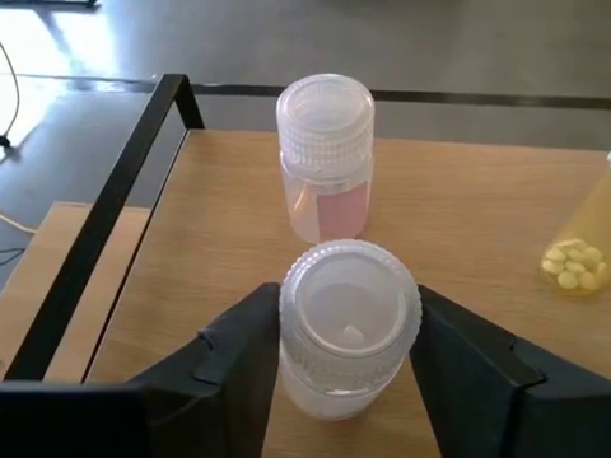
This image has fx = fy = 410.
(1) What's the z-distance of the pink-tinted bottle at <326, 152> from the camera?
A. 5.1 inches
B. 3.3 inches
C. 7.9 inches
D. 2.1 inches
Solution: A
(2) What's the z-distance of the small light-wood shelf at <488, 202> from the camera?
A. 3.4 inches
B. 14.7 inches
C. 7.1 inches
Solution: C
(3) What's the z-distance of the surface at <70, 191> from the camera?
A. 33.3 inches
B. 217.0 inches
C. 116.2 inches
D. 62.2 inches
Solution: D
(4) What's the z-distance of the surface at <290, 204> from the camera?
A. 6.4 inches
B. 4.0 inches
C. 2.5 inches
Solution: A
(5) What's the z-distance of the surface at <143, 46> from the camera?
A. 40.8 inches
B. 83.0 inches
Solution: B
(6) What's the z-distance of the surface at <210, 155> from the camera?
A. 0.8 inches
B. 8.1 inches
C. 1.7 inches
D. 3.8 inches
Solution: B
